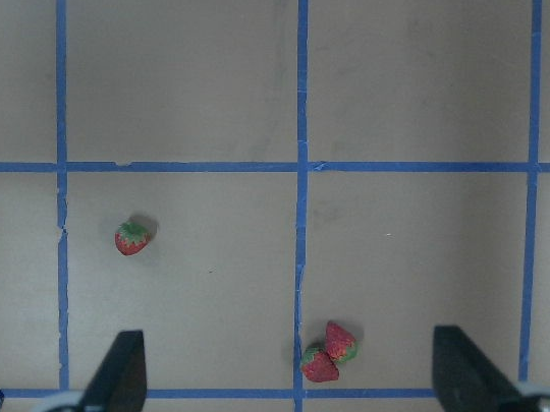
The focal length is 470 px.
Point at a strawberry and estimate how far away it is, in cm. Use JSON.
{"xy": [317, 366], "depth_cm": 46.6}
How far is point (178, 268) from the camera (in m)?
0.486
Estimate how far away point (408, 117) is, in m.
0.481
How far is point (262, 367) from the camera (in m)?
0.492
